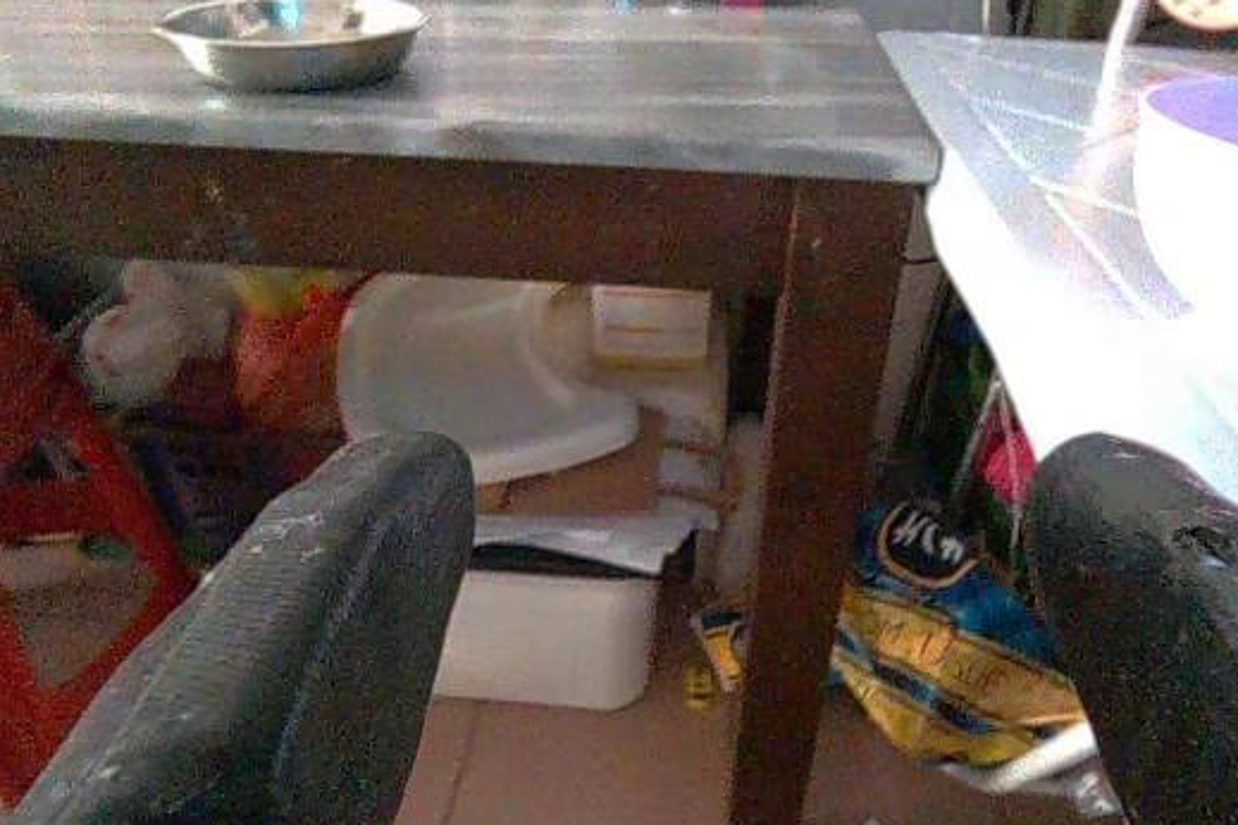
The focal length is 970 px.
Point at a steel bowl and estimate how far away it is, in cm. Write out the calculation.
Pixel: (339, 53)
Opposite edges: (172, 42), (411, 42)
Size in the image = 411 − 172 = 239 px
Physical size ≈ 11.7 cm
Depth = focal length × physical size ÷ size in the image = 970 × 11.7 ÷ 239 = 47.5 cm
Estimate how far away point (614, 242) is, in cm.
52.0
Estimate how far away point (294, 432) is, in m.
1.121
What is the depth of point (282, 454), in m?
1.136
